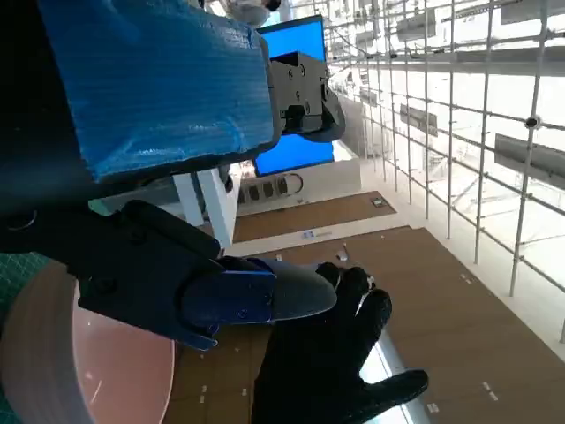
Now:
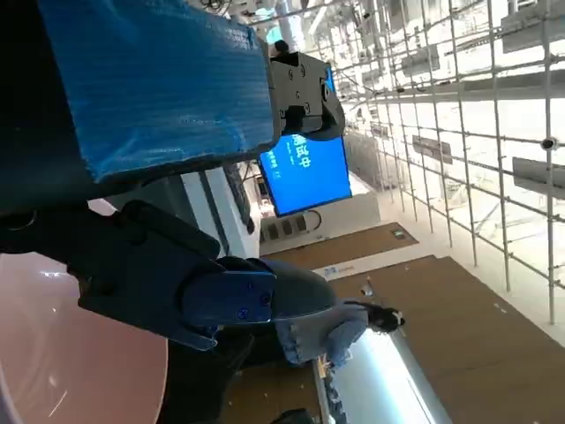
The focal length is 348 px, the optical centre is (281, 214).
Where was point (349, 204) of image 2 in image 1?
[331, 169]
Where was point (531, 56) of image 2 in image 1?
[528, 30]
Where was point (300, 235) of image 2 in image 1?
[281, 198]
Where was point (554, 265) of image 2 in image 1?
[521, 241]
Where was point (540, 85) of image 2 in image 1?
[533, 61]
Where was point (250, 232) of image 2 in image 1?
[228, 190]
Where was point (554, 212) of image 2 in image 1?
[528, 191]
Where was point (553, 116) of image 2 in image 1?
[541, 94]
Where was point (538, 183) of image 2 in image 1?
[517, 161]
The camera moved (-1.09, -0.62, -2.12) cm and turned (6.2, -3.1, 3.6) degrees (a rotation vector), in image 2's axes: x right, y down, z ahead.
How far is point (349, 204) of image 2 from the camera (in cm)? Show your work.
Same point in image 1: (331, 169)
Lens distortion: small
With the camera's turn undone = (331, 169) rotated by (-6.2, 3.1, -3.6) degrees = (348, 203)
Disparity in x = 348 - 349 = -1 px, too small to triangulate
Depth ≈ 488.9 cm
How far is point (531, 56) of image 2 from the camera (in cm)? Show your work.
Same point in image 1: (528, 30)
Lens distortion: small
With the camera's turn undone = (528, 30) rotated by (-6.2, 3.1, -3.6) degrees = (532, 55)
Disparity in x = 532 - 531 = 1 px, too small to triangulate
Depth ≈ 259.2 cm
